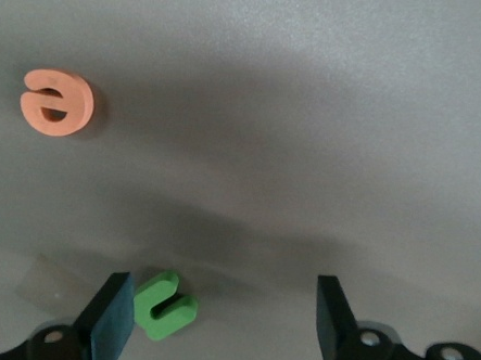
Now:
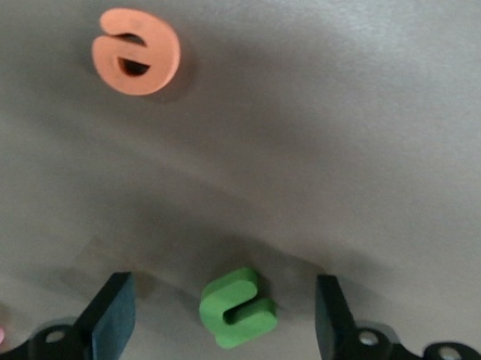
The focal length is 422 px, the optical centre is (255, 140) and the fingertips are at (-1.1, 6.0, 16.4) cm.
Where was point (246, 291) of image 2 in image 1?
[167, 290]
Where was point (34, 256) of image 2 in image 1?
out of view
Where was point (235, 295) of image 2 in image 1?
[158, 293]
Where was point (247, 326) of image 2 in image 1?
[171, 320]
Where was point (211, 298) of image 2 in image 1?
[140, 297]
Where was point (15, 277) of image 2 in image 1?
out of view
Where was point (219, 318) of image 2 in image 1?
[148, 314]
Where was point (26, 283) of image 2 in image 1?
out of view
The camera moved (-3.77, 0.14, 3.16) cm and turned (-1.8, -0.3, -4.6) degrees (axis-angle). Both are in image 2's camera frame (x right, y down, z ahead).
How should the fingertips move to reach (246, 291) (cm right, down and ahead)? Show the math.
Match in image 1: (167, 290)
Lens distortion: small
Without the rotation = (167, 290) rotated by (1.8, 0.3, 4.6) degrees = (159, 268)
Parallax in x = 159 - 246 = -87 px
Pixels from centre = 159 - 255 = -96 px
Depth = (focal length * move right - pixels from centre * move ahead) / parallax = (422 * (-3.77) - (-96) * 3.16) / (-87) = (-1590.94 - (-303.36)) / (-87) = -1287.58 / (-87) = 14.8 cm
Right of the camera = (x - centre x) * depth / focal length = (246 - 255) * 14.8 / 422 = -0.3 cm
Down from the camera = (y - centre y) * depth / focal length = (291 - 140) * 14.8 / 422 = 5.3 cm
From the fingertips = (right, down, depth) - fingertips = (-0.3, 5.3, 14.8) - (-1.1, 6.0, 16.4) = (0.8, -0.7, -1.6) cm
Between the fingers? yes
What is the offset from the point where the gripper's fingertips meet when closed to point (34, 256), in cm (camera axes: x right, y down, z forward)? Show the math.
Match in image 1: out of view, so can't triangulate
Depth ~ 15.1 cm
Right of the camera = (x - centre x) * depth / focal length = (34 - 255) * 15.1 / 422 = -7.9 cm
Down from the camera = (y - centre y) * depth / focal length = (256 - 140) * 15.1 / 422 = 4.2 cm
From the fingertips = (right, down, depth) - fingertips = (-7.9, 4.2, 15.1) - (-1.1, 6.0, 16.4) = (-6.8, -1.8, -1.3) cm
Between the fingers? no
